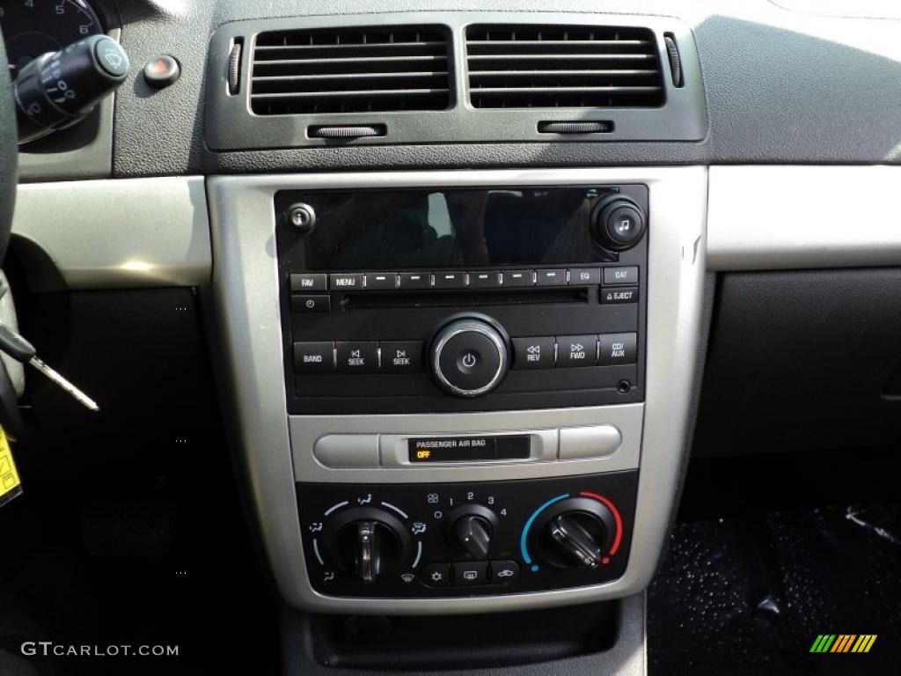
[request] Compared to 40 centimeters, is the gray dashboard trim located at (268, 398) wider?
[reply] Nope
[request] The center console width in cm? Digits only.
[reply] 24.2
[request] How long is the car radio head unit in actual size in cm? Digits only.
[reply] 18.4
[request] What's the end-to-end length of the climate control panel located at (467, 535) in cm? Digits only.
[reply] 17.8
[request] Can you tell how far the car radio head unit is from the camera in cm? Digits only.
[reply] 66.0
